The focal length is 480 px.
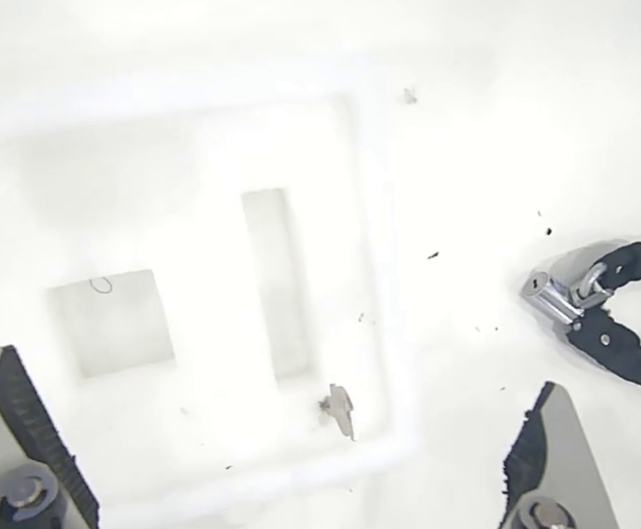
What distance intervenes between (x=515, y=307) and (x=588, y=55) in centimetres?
14.9

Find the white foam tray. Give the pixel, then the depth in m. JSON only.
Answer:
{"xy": [378, 228], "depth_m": 0.278}

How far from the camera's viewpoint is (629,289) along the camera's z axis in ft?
1.078

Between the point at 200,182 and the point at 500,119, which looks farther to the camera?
the point at 500,119

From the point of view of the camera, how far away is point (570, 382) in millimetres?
324

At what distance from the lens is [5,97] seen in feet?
0.723

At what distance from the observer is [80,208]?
22.7 centimetres

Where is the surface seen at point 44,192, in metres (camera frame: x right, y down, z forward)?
(-0.127, -0.034, 0.223)

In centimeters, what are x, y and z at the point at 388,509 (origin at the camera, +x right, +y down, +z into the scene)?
(4.6, 16.1, 29.6)

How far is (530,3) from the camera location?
0.953ft

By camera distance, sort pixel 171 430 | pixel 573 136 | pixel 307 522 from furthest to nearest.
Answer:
pixel 573 136, pixel 307 522, pixel 171 430

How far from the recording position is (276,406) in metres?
0.268

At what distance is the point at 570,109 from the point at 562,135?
1.5cm

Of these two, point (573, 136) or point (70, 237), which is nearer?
point (70, 237)

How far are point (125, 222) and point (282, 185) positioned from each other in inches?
3.14

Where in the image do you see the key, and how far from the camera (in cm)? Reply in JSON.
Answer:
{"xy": [341, 411], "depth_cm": 28.0}

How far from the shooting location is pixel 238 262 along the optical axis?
0.819 ft

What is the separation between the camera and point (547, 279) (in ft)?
0.965

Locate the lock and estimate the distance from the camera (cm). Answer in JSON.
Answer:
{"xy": [563, 298], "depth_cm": 29.6}

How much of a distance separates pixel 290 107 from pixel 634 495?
379mm
